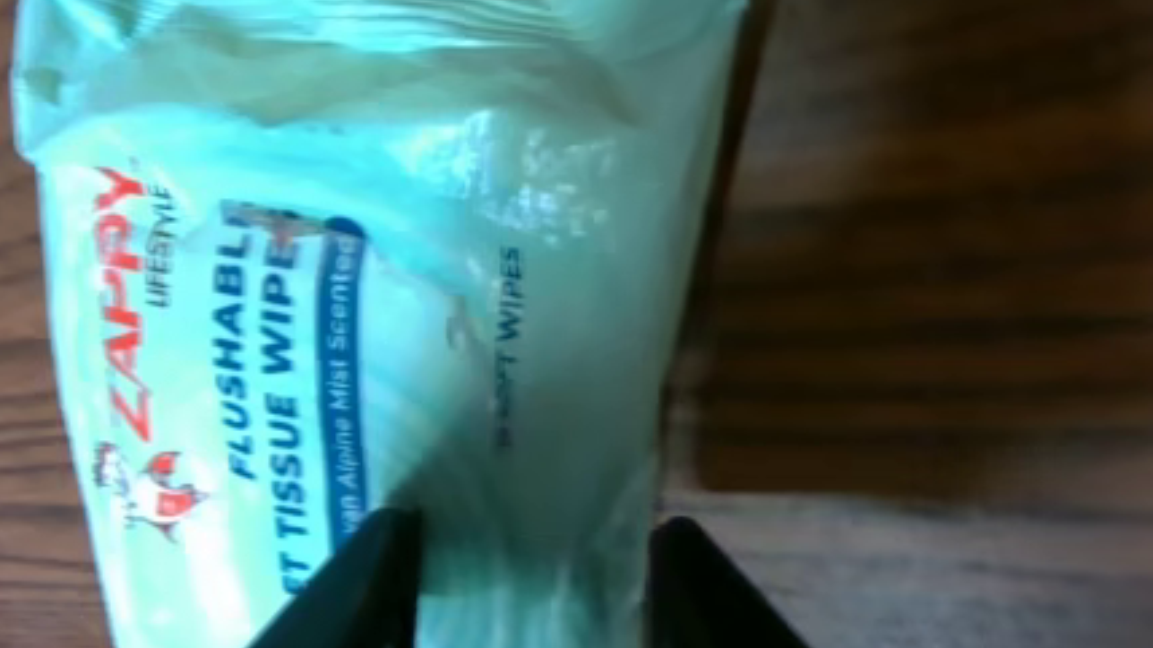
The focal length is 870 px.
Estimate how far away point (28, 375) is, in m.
0.141
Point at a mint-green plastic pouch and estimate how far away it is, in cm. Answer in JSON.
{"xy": [374, 170], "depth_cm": 9.1}
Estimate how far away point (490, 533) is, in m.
0.096
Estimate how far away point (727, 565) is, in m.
0.078
